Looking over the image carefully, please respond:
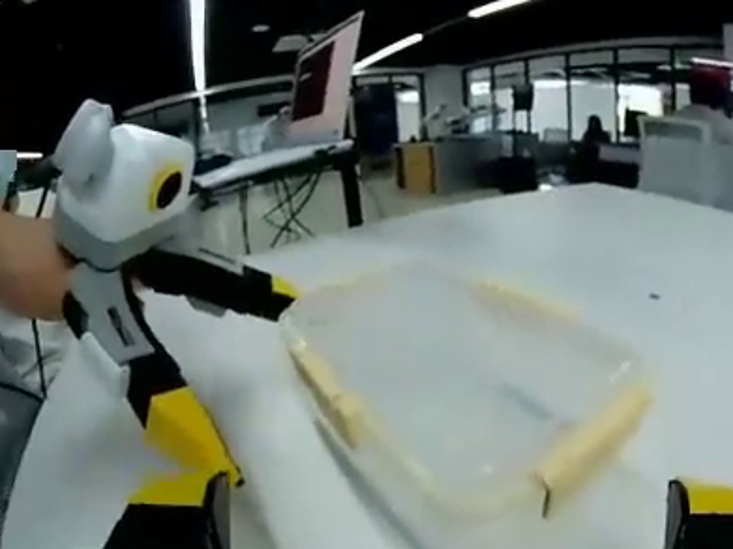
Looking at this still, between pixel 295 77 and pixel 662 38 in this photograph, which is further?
pixel 662 38

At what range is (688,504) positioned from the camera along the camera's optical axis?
0.199ft

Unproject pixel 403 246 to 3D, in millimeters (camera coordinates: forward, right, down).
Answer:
(553, 52, -39)

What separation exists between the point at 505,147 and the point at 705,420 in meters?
5.427

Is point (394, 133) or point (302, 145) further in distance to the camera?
point (394, 133)

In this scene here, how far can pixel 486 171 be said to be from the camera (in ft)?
16.619

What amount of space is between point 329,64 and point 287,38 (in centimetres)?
504.9

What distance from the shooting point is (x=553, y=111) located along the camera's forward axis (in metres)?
4.792

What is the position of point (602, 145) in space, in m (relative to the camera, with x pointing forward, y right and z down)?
(4.069, 2.806, -1.670)

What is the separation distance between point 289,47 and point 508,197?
5.639 meters

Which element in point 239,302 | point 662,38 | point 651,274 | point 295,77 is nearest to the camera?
point 239,302

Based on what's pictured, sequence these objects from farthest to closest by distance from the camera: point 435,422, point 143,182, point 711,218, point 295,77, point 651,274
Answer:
point 295,77 → point 711,218 → point 651,274 → point 435,422 → point 143,182

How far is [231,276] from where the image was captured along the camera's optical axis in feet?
0.836

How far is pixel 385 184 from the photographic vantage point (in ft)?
18.115

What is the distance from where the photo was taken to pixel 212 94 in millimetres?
5343

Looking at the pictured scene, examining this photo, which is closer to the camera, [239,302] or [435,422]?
[435,422]

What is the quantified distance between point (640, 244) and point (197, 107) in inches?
249.79

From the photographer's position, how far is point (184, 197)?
0.216 m

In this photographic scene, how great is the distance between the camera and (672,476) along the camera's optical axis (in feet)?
0.441

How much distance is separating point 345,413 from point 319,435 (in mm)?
106

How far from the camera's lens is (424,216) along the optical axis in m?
0.722

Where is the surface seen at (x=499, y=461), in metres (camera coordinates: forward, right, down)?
(0.177, 0.065, 0.095)

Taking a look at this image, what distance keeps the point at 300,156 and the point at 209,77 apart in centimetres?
610.0
